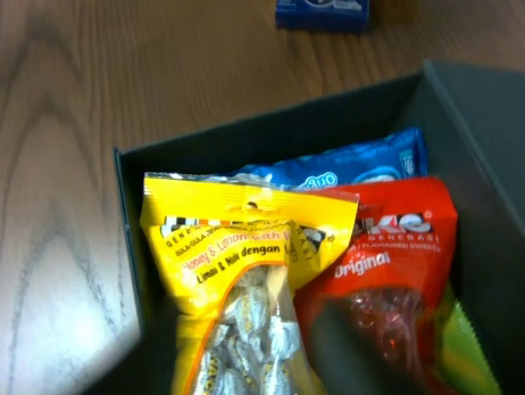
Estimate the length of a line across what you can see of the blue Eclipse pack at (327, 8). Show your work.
True size ≈ 7.5 cm
Opposite edges: (276, 8), (368, 8)
Size in pixels = 368 - 276 = 92 px
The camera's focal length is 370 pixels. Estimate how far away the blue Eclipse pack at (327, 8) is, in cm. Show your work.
Depth = focal length · true size / size in pixels = 370 · 7.5 / 92 = 30.2 cm
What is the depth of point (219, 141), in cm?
21.2
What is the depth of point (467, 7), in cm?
32.1
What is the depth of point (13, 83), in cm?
32.3
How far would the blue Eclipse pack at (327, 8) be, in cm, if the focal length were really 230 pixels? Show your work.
Depth = focal length · true size / size in pixels = 230 · 7.5 / 92 = 18.8 cm
